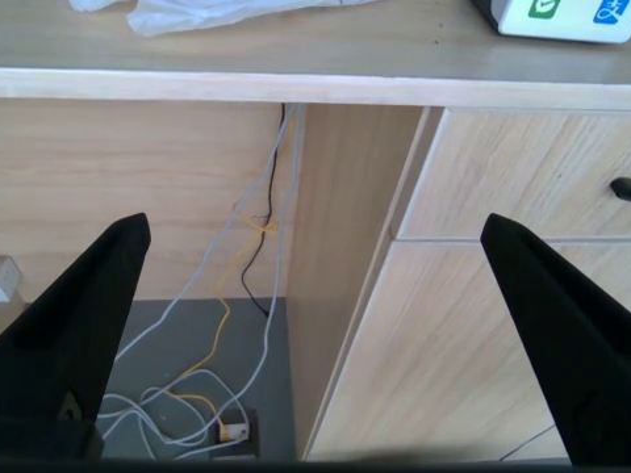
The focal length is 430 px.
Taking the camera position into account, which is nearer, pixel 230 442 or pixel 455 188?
pixel 455 188

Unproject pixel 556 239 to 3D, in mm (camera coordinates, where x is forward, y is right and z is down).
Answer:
(452, 242, 4)

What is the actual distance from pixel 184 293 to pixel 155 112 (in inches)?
22.83

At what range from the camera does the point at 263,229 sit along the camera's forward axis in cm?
104.9

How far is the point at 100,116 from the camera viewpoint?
0.805 m

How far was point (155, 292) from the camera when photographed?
3.966 ft

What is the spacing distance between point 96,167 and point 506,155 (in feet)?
2.687

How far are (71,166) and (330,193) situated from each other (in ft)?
1.958

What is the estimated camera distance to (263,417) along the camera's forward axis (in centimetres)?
105.8

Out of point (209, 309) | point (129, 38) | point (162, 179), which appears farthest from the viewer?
point (209, 309)

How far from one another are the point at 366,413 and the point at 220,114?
0.597 metres

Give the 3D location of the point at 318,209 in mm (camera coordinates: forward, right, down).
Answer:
(699, 3, -42)

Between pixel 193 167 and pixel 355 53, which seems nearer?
pixel 355 53

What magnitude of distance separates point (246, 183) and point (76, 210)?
15.81 inches

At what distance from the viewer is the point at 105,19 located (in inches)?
11.32

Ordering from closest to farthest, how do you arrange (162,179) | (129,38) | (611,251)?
(129,38)
(611,251)
(162,179)

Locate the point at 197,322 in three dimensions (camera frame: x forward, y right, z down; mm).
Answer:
(1186, -331, 242)

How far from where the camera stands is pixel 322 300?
682 mm

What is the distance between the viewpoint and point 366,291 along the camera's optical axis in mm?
470

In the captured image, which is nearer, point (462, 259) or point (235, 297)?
point (462, 259)

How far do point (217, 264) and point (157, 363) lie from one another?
0.992 ft

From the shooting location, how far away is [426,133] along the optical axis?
32.3cm

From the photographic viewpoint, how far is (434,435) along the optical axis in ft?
2.660
